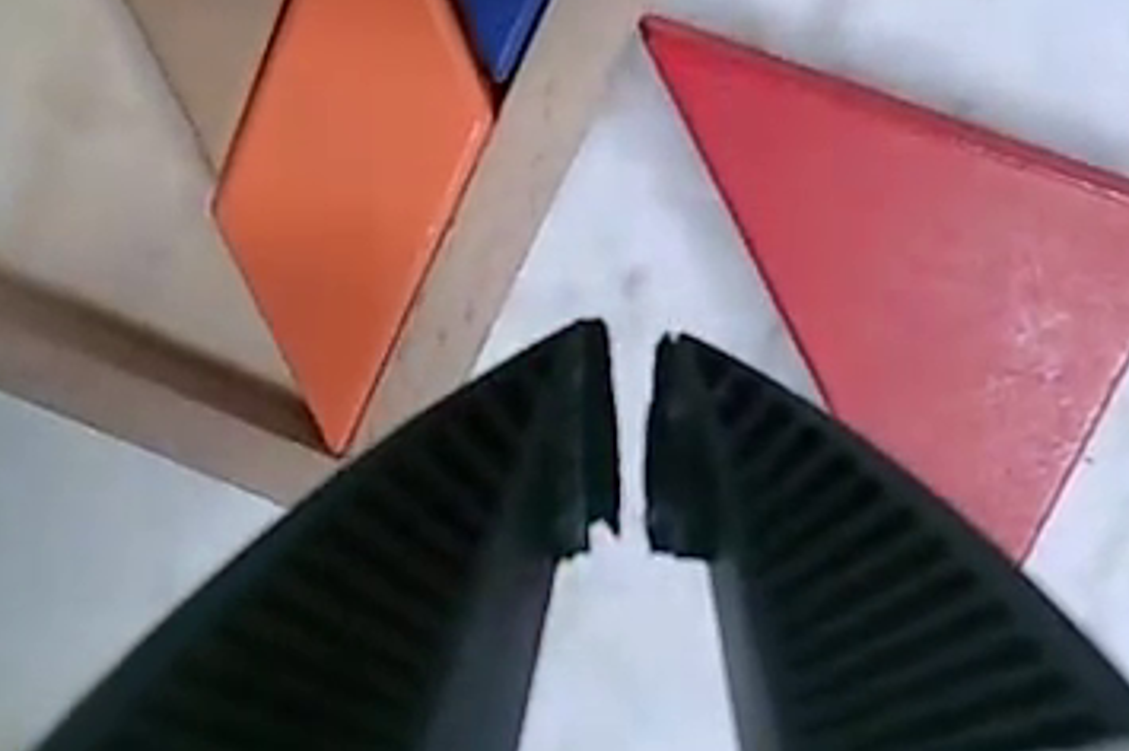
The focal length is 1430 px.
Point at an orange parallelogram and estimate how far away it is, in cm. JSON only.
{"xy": [367, 125], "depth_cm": 16.1}
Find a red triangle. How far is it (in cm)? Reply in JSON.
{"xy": [968, 278], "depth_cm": 17.1}
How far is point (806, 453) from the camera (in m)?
0.116
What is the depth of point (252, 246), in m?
0.167
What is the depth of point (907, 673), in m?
0.092
